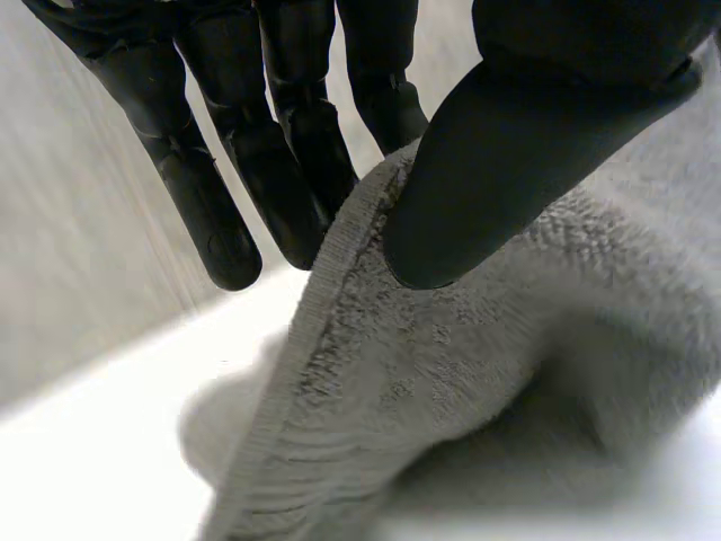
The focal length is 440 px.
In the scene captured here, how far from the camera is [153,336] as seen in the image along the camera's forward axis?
1.992 ft

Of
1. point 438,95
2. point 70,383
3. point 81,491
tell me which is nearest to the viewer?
point 81,491

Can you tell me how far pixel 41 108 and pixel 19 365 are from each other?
317 mm

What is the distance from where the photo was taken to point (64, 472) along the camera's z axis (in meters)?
0.334

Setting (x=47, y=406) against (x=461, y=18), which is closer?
(x=47, y=406)

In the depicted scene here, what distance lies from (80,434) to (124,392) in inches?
2.50

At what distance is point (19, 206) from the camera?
1.736 ft

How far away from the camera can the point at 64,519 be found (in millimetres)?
280

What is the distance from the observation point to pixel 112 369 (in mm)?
532

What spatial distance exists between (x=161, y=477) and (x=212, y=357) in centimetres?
17.4

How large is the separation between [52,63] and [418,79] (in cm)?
63.9

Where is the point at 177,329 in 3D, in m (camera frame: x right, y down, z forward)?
(-0.249, 0.075, 0.595)

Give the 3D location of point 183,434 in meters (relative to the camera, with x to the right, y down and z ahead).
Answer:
(-0.134, 0.120, 0.329)

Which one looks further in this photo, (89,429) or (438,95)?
(438,95)

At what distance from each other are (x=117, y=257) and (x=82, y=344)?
0.122 meters

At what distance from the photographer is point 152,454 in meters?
0.317

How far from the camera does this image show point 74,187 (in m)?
0.562

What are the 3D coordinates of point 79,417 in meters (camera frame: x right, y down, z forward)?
(-0.273, 0.139, 0.424)

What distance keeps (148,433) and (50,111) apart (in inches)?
17.26

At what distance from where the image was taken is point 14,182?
52.5 centimetres

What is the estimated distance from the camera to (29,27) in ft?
1.727

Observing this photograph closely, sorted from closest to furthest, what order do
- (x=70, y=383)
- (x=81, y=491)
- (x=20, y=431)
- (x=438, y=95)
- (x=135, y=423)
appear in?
(x=81, y=491), (x=135, y=423), (x=20, y=431), (x=70, y=383), (x=438, y=95)

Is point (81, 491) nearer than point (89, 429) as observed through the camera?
Yes
